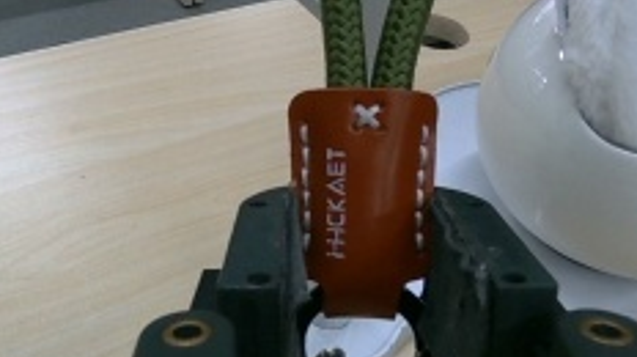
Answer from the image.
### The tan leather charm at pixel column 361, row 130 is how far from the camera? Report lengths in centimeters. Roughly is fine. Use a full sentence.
Looking through the camera, the tan leather charm at pixel column 361, row 130 is about 8 cm away.

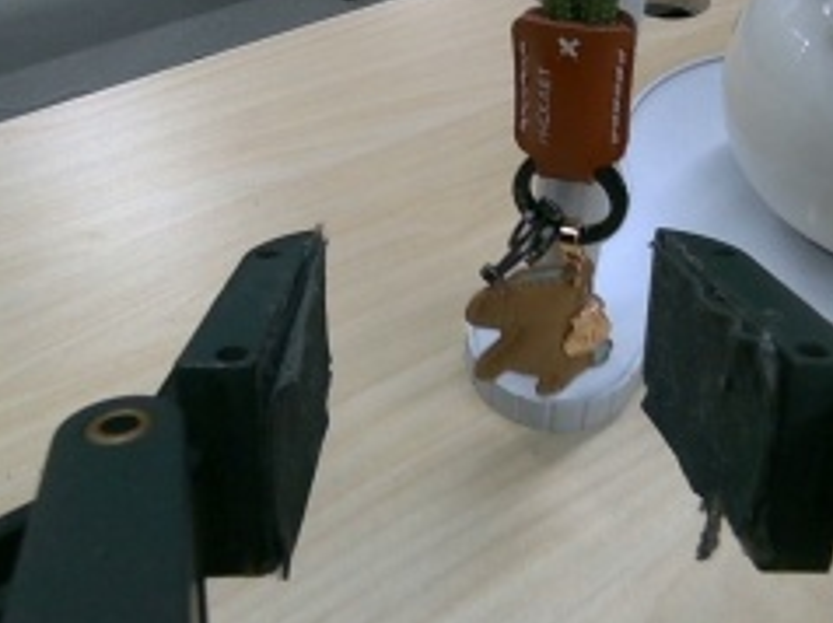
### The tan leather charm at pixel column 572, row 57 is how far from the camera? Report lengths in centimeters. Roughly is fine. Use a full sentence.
Looking through the camera, the tan leather charm at pixel column 572, row 57 is about 16 cm away.

